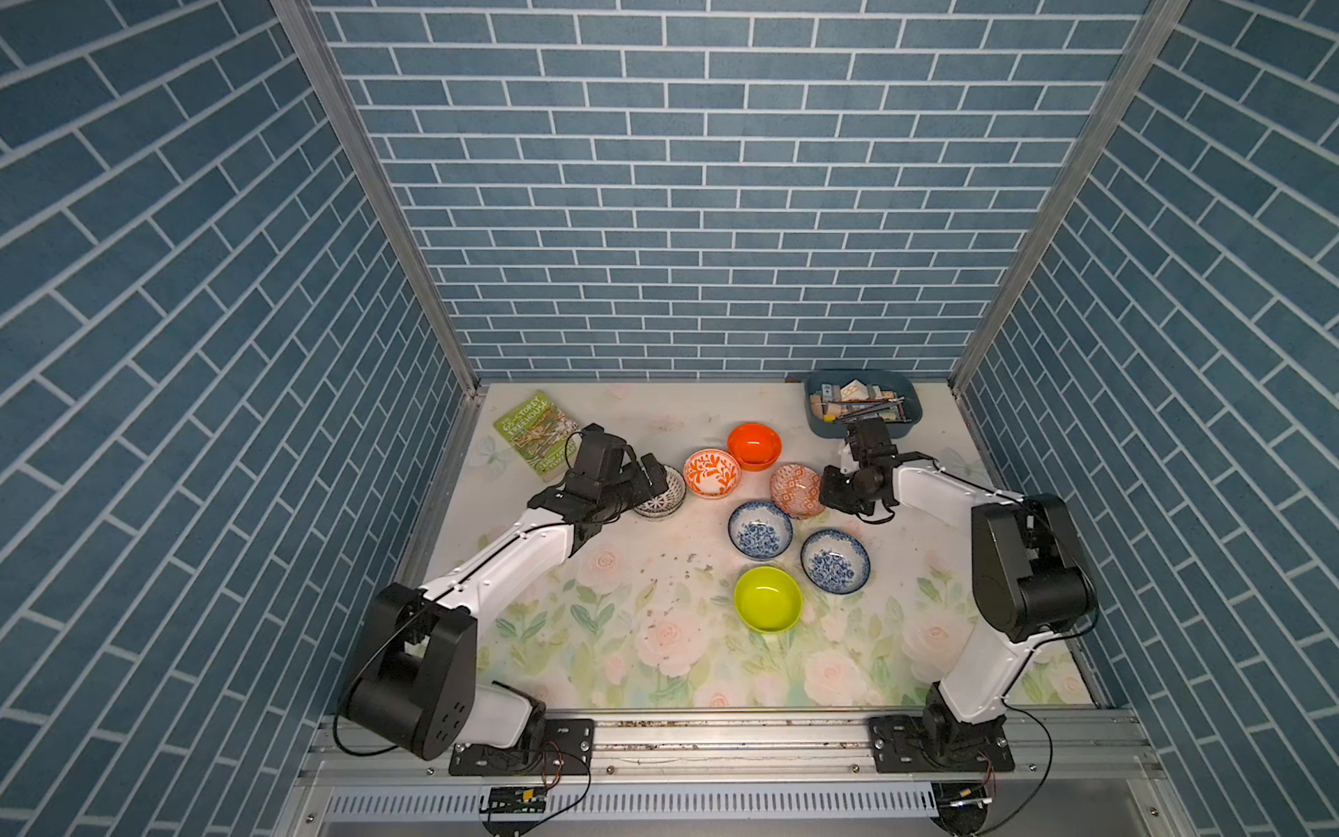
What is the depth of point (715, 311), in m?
1.11
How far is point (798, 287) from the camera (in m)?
1.07
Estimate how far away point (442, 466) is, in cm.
113.5
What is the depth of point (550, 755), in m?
0.74
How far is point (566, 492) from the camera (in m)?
0.69
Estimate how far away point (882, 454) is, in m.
0.80
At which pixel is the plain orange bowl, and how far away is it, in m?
(753, 446), 1.086 m
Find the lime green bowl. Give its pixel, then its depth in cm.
(770, 600), 89.3 cm
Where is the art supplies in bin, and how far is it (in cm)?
(855, 401), 116.7 cm
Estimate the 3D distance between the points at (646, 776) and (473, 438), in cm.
74.4
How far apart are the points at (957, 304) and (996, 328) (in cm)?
10.5
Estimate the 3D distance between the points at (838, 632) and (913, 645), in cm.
12.4
